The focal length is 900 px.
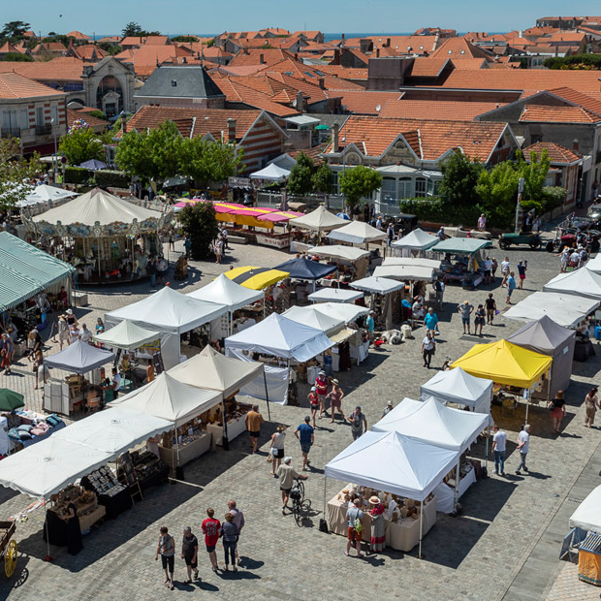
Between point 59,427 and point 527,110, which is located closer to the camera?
point 59,427

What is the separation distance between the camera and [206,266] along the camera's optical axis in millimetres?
37422

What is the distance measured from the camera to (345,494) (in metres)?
17.2

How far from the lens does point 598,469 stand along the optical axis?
63.8ft

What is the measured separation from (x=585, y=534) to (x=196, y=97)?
172ft

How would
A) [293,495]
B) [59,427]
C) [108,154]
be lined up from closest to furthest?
[293,495] → [59,427] → [108,154]

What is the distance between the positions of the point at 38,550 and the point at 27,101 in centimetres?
5173

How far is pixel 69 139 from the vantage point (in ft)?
188

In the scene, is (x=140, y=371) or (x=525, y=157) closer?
(x=140, y=371)

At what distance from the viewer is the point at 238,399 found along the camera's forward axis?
74.5 feet

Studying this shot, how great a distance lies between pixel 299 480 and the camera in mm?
17327

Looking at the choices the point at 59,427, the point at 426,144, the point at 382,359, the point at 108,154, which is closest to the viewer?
the point at 59,427

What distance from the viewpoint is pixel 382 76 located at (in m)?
76.8

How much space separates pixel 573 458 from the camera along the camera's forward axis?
790 inches

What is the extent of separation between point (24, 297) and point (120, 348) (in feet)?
15.3

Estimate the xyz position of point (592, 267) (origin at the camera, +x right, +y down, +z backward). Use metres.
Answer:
(10.15, -1.16, -31.46)

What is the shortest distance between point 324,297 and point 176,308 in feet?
17.4

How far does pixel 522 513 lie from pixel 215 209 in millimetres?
27139

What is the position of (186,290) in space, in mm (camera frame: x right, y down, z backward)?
(-4199, -376, -33130)

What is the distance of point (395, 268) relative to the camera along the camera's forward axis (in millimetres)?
30981

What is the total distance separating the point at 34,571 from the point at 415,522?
6717mm

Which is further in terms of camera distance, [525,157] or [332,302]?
[525,157]

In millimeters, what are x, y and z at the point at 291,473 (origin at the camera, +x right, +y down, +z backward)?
(-177, 3307, -17201)
